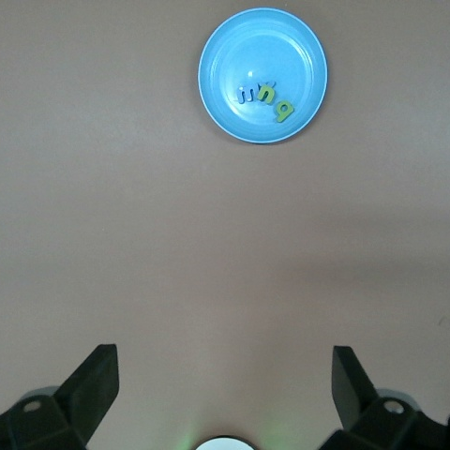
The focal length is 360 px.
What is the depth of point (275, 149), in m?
0.60
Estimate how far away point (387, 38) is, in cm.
56.7
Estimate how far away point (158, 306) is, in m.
0.65
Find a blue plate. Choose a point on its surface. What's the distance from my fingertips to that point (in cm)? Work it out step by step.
Where the fingertips would meet: at (224, 366), depth ≈ 16.4 cm
Blue plate: at (264, 51), depth ≈ 56.8 cm
Ahead = object depth - fingertip depth = 56.8 - 16.4 = 40.4 cm
Right of the fingertips ≈ 3.7 cm
Down from the fingertips ≈ -34.2 cm
Straight-line distance = √(ahead² + right² + down²) = √(40.4² + 3.7² + (-34.2)²) = 53.1 cm
